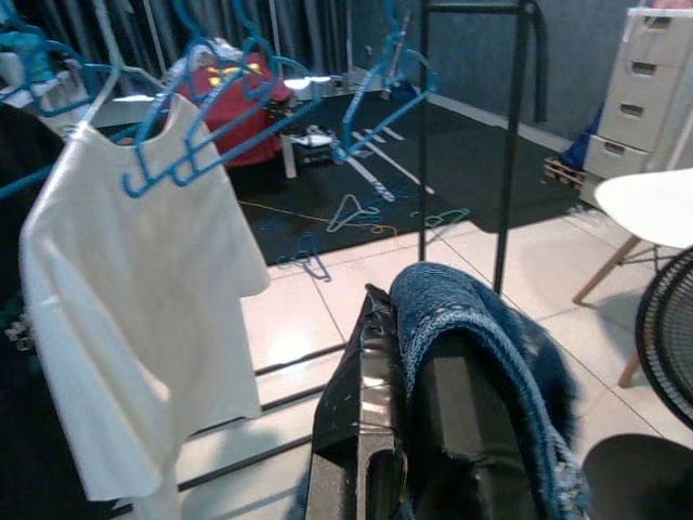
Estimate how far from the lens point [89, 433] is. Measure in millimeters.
Approx. 369 millimeters
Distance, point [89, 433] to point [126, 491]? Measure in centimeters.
Approx. 7.0 centimeters
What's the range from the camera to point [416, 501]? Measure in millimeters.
Approx. 61 millimeters
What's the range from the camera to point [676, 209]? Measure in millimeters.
Approx. 979 millimeters
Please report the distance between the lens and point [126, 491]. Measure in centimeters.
Approx. 39.4 centimeters
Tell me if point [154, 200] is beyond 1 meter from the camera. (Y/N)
N
